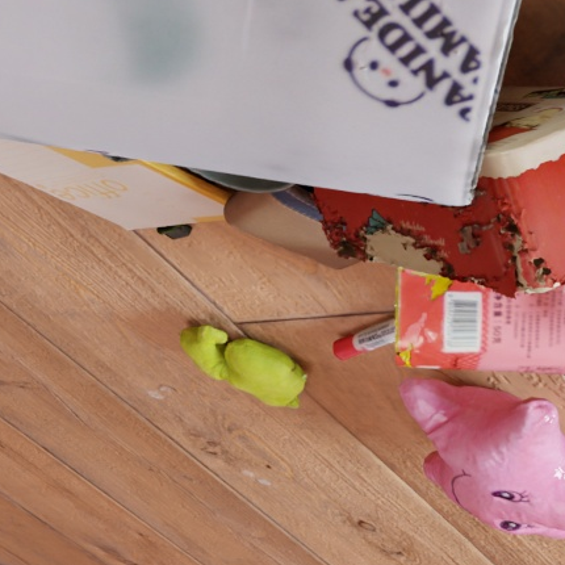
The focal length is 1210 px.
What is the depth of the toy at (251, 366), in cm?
93.3
